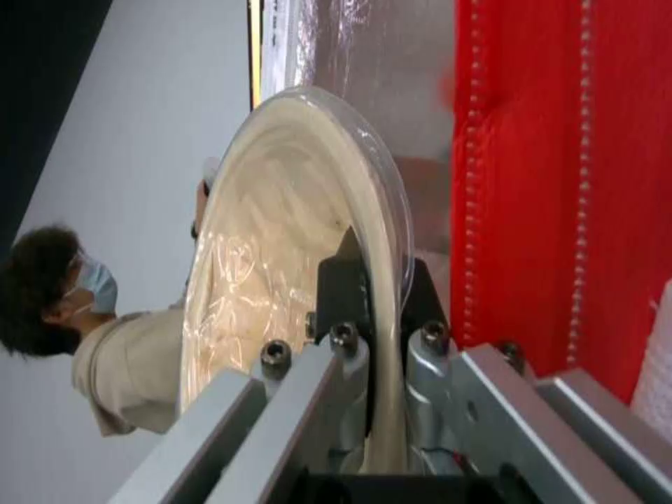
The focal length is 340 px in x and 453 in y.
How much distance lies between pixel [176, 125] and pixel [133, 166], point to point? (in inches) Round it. 19 inches.
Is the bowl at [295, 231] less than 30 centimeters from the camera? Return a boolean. True
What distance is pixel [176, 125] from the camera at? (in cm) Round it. 320 centimeters.
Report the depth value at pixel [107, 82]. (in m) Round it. 3.15 meters.
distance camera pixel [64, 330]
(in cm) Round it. 90 centimeters.
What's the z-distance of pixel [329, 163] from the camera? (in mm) 137 millimeters.
